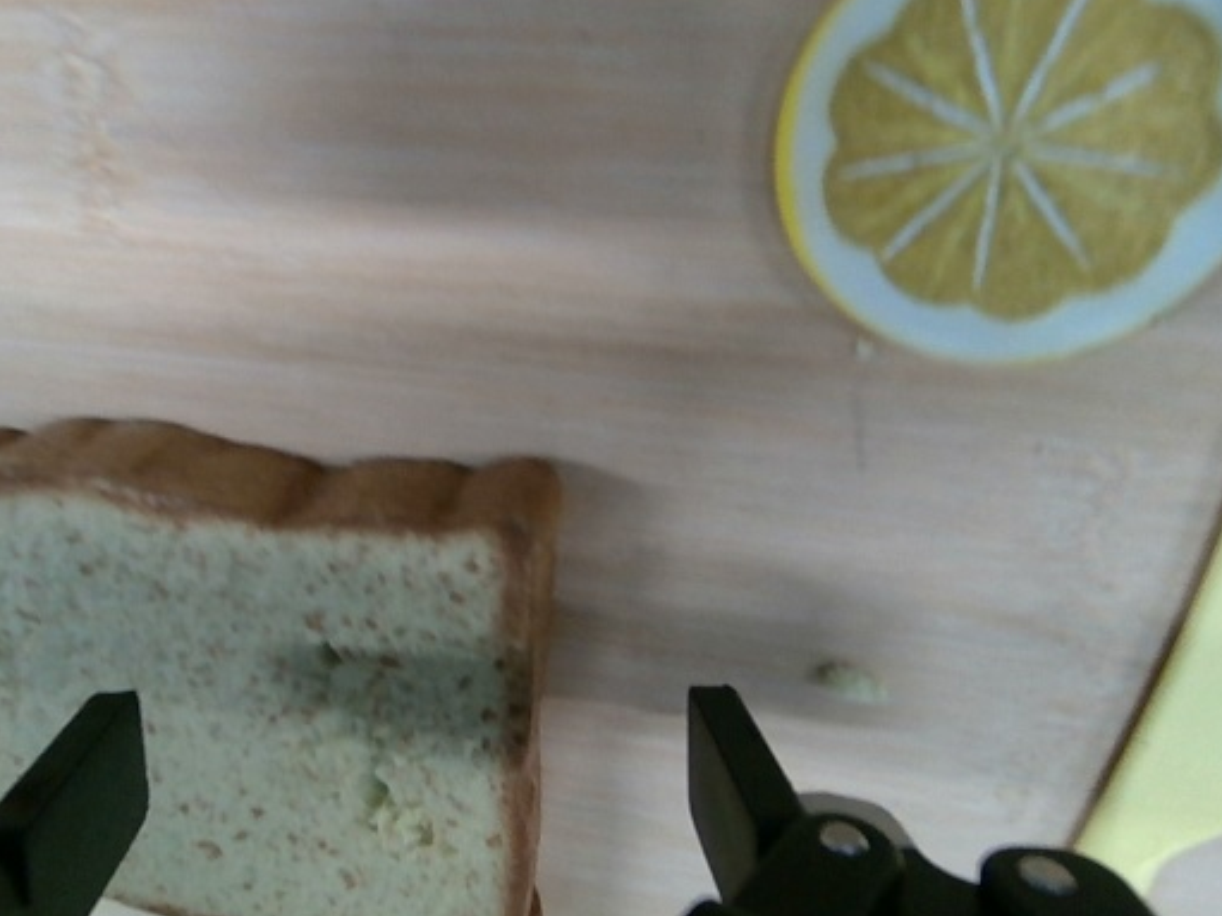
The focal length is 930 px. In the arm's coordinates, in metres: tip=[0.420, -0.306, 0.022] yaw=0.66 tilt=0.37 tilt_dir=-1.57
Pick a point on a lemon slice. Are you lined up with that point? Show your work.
Lemon slice: pixel (1015, 125)
Where the gripper would land: (417, 701)
Error right in the picture: about 0.080 m
Error up in the picture: about 0.101 m
Picture right, in the arm's axes = (cos(yaw), sin(yaw)) = (cos(0.66), sin(0.66)) = (0.790, 0.613)
Picture up, in the arm's axes = (-sin(yaw), cos(yaw)) = (-0.613, 0.790)
Move = error right * picture right + error up * picture up = 0.080 * (0.790, 0.613) + 0.101 * (-0.613, 0.790) = (0.001, 0.129) m
Goal = tip + move = (0.420, -0.306) + (0.001, 0.129) = (0.421, -0.177) m
Distance to move = sqrt(0.001^2 + 0.129^2) = 0.129 m
Lined up (within 0.02 m)? 0.129 >= 0.02, so no
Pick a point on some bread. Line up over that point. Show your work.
Bread: pixel (187, 711)
Where the gripper would land: (417, 701)
Error right in the picture: about -0.045 m
Error up in the picture: about -0.008 m
Picture right, in the arm's axes = (cos(yaw), sin(yaw)) = (cos(0.66), sin(0.66)) = (0.790, 0.613)
Picture up, in the arm's axes = (-sin(yaw), cos(yaw)) = (-0.613, 0.790)
Move = error right * picture right + error up * picture up = -0.045 * (0.790, 0.613) + (-0.008) * (-0.613, 0.790) = (-0.031, -0.034) m
Goal = tip + move = (0.420, -0.306) + (-0.031, -0.034) = (0.389, -0.340) m
Distance to move = sqrt((-0.031)^2 + (-0.034)^2) = 0.046 m
Lined up to begin with (within 0.02 m)? 0.046 >= 0.02, so no
